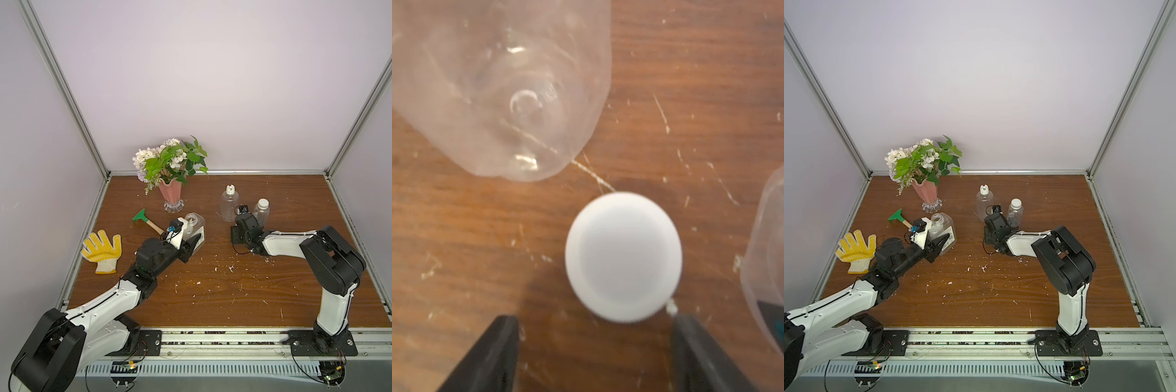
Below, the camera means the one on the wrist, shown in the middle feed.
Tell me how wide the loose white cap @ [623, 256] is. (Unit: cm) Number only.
4.1
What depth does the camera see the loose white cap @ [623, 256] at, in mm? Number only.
104
